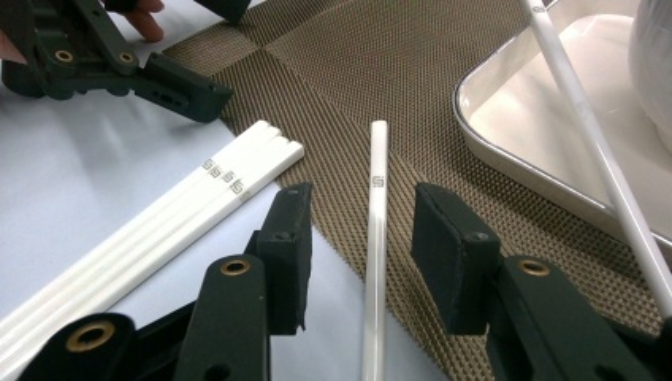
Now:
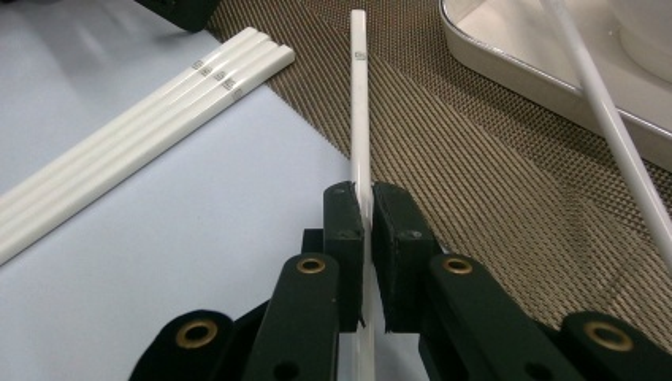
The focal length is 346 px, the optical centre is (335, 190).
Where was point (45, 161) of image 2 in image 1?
[58, 267]
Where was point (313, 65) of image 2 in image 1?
[323, 160]
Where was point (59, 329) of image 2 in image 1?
out of view
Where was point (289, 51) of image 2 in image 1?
[299, 148]
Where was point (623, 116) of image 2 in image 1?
[666, 244]
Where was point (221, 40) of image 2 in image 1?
[233, 131]
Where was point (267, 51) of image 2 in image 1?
[277, 148]
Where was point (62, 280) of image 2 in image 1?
out of view
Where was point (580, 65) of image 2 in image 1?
[610, 183]
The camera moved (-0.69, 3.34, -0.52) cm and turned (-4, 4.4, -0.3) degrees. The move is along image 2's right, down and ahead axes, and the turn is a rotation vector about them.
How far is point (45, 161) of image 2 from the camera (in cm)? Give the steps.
Same point in image 1: (58, 267)
Lens distortion: small
With the camera's turn undone = (58, 267) rotated by (4, -4.4, 0.3) degrees = (15, 245)
Shift in y = 245 − 161 = 84 px
Pixels from centre = 245 − 190 = 55 px
Depth = (focal length × move down − pixels from centre × move ahead) / shift = (346 × 3.34 − 55 × (-0.52)) / 84 = (1155.64 − (-28.6)) / 84 = 1184.24 / 84 = 14.1 cm
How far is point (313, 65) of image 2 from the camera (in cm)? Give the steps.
Same point in image 1: (323, 160)
Lens distortion: small
With the camera's turn undone = (323, 160) rotated by (4, -4.4, 0.3) degrees = (296, 135)
Shift in y = 135 − 65 = 70 px
Pixels from centre = 135 − 190 = -55 px
Depth = (focal length × move down − pixels from centre × move ahead) / shift = (346 × 3.34 − (-55) × (-0.52)) / 70 = (1155.64 − 28.6) / 70 = 1127.04 / 70 = 16.1 cm
